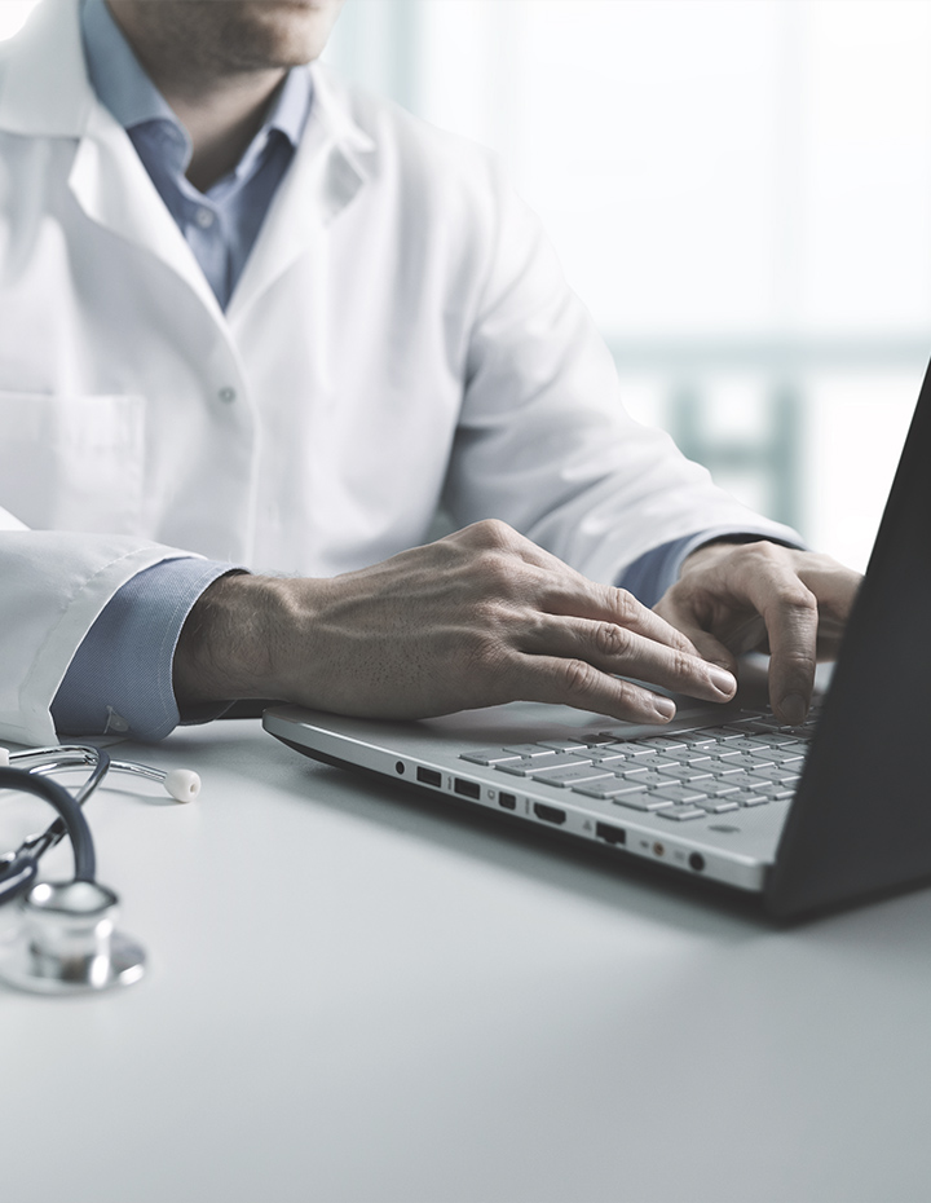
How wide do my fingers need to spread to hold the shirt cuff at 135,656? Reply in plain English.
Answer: A grasp on the shirt cuff at 135,656 requires a jaw opening of about 113 millimeters.
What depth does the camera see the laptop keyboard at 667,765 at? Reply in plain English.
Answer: The distance between the lens and the laptop keyboard at 667,765 is 819 millimeters.
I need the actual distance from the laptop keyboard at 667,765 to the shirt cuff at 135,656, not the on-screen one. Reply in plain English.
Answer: The distance separating the laptop keyboard at 667,765 and the shirt cuff at 135,656 is roughly 310 millimeters.
